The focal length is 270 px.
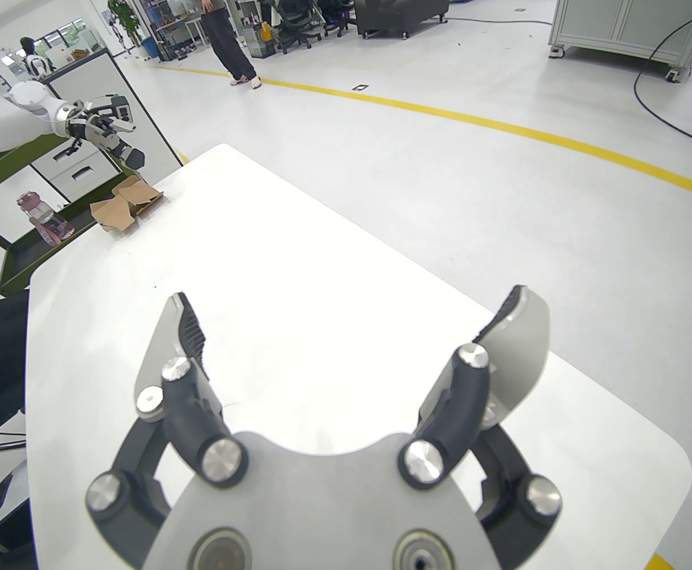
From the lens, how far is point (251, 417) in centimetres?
30.8

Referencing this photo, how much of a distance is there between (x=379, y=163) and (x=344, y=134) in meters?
0.468

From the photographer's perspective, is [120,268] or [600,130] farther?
[600,130]

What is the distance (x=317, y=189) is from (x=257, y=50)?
2.664 meters

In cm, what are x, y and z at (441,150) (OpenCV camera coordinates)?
(56.6, -79.7, 151.7)

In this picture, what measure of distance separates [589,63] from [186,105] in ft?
12.315

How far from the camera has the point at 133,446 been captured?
69mm

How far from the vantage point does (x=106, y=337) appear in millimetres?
419

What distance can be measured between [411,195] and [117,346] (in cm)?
130.6

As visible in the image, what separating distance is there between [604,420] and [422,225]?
108.7cm

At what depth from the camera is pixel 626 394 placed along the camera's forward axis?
2.384 feet

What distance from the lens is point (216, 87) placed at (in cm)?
273.2

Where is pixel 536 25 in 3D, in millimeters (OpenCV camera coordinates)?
(2055, -2775, 2477)

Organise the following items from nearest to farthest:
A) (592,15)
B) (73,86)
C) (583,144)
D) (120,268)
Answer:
(120,268) < (73,86) < (583,144) < (592,15)

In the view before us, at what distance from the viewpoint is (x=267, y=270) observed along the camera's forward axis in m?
0.423

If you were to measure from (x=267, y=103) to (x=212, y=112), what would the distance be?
0.565 m

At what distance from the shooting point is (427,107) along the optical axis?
5.978ft

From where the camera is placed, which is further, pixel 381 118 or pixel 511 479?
pixel 381 118

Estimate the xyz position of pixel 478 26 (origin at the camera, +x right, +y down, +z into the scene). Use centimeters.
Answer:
(149.8, -290.6, 267.4)

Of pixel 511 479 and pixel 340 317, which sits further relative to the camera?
pixel 340 317

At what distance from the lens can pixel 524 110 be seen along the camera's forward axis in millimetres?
1611

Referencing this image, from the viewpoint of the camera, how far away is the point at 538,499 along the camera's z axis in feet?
0.199

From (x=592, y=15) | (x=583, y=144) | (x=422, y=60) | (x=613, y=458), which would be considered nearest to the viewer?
(x=613, y=458)
